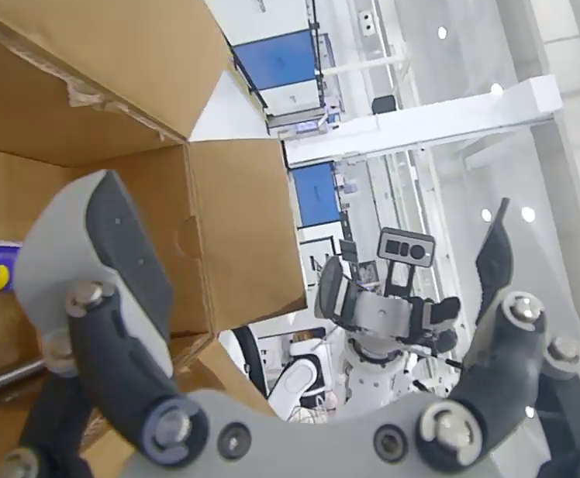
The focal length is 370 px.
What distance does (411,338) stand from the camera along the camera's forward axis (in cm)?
37.5

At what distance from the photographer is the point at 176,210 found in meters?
0.443

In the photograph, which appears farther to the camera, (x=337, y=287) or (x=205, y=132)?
(x=205, y=132)

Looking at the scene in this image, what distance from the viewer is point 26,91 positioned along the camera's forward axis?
245 mm

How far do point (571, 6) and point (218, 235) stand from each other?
18.169 feet

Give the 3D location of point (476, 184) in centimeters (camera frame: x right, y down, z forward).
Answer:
(335.3, -95.5, 641.4)

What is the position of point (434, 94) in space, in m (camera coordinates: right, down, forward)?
(2.490, -2.475, 5.961)

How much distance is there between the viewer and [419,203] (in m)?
6.824

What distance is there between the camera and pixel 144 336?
8.6 centimetres

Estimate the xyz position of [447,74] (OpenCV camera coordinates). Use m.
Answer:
(2.664, -2.766, 5.804)

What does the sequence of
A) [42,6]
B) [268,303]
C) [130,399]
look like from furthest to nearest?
[268,303] > [42,6] > [130,399]

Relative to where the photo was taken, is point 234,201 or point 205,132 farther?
point 205,132

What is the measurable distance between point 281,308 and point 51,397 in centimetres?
37.6

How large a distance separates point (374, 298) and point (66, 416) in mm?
344

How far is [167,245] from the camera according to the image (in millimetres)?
446

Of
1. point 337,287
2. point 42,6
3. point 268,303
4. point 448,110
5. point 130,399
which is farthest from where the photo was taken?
point 448,110

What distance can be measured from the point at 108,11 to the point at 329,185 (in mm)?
6908

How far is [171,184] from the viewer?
0.443 metres

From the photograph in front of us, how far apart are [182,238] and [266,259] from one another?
101 mm

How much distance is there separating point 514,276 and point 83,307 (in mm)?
98

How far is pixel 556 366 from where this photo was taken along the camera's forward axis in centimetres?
7.7

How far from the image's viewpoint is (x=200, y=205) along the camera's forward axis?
17.45 inches

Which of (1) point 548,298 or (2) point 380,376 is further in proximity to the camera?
(2) point 380,376
